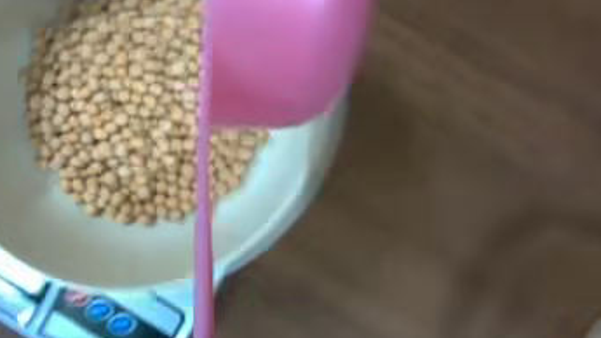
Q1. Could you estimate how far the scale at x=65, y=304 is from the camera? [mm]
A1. 292

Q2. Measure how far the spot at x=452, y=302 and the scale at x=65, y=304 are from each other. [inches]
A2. 8.3

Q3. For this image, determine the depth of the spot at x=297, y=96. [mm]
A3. 132

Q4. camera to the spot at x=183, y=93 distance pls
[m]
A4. 0.260

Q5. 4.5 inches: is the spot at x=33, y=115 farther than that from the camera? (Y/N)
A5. Y

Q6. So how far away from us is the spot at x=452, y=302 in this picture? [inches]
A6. 12.6

